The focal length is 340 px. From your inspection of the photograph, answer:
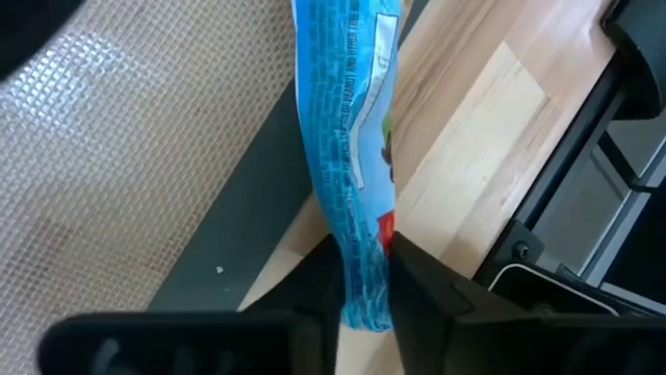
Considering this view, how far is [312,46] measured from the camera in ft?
0.264

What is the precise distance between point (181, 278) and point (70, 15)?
0.256ft

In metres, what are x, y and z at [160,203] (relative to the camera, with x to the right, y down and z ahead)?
(-0.053, 0.004, 0.102)

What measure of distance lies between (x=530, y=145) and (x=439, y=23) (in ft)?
0.226

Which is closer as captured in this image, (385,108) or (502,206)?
(385,108)

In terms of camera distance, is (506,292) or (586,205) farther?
(586,205)

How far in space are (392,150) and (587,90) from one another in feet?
0.351

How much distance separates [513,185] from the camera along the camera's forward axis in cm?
15.0

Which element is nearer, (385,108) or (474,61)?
(385,108)

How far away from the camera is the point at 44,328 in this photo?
0.094 meters

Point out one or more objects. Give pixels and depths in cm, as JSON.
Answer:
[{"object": "blue bar", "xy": [349, 168], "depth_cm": 8.6}]

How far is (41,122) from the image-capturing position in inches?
3.46

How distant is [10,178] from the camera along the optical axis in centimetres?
8.8

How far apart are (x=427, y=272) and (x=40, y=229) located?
0.340 feet

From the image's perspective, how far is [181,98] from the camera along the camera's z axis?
0.100 metres

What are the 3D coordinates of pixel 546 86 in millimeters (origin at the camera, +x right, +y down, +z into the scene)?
(94, -46, 148)

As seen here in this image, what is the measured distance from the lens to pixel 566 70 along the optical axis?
151 millimetres

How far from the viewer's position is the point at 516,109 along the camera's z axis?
0.144m
